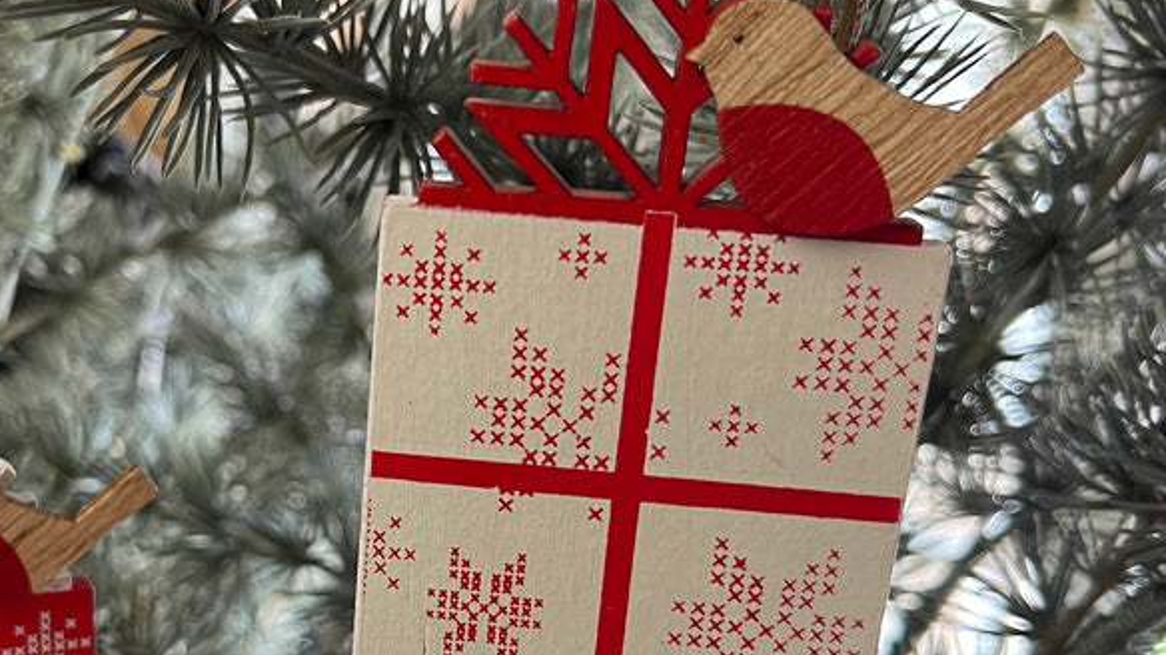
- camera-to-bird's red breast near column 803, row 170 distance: 0.317 meters.
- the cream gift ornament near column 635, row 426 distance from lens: 0.334 meters.
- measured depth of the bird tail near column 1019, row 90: 0.310 meters.
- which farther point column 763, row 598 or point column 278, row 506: Point column 278, row 506.
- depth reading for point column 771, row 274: 0.325 meters.
